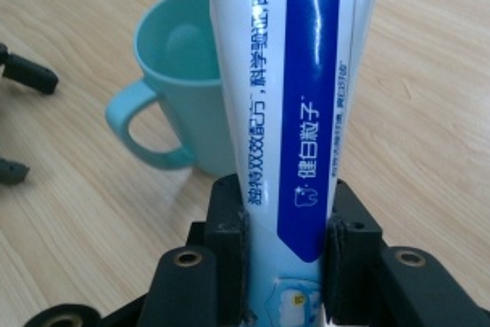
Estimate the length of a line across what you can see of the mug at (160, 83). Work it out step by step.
Physical size ~ 9.5 cm
Edge pixels: (149, 12), (175, 168)
Size in pixels = sqrt((175 - 149)**2 + (168 - 12)**2) = 158 px
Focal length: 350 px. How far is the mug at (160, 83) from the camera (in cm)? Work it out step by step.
Distance from the camera = focal length * physical size / size in pixels = 350 * 9.5 / 158 = 21.0 cm
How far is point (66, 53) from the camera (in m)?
0.342
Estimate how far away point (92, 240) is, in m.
0.240
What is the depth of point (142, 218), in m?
0.246
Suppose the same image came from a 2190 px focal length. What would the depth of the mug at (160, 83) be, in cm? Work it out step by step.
Distance from the camera = focal length * physical size / size in pixels = 2190 * 9.5 / 158 = 131.7 cm
